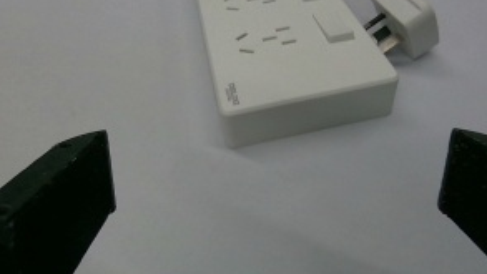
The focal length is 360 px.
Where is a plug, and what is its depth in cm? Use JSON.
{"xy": [404, 7], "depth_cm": 18.9}
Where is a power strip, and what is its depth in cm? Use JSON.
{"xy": [306, 78], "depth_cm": 17.3}
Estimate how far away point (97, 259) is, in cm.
14.8
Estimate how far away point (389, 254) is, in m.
0.14
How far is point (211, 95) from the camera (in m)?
0.21
